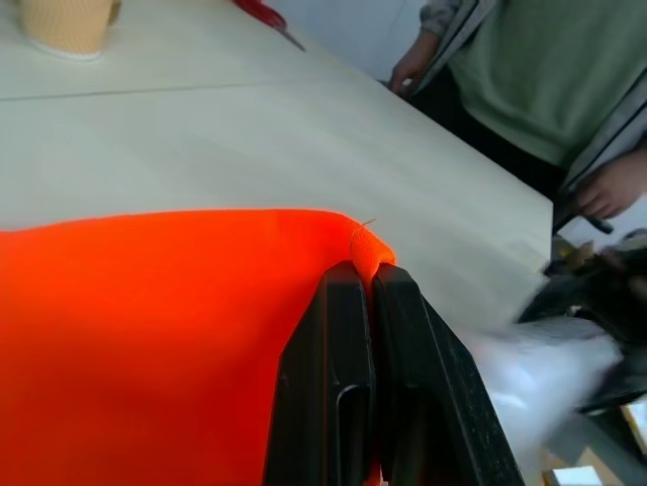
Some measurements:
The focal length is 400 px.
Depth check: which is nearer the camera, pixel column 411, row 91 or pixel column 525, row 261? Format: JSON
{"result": "pixel column 525, row 261"}

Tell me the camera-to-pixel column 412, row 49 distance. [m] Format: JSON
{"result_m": 0.935}

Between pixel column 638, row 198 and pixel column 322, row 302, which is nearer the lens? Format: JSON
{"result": "pixel column 322, row 302"}

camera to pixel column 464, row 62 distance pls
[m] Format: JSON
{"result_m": 0.845}

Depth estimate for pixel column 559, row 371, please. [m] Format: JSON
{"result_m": 0.131}

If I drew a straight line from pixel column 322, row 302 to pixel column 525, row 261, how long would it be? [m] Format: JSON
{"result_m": 0.432}

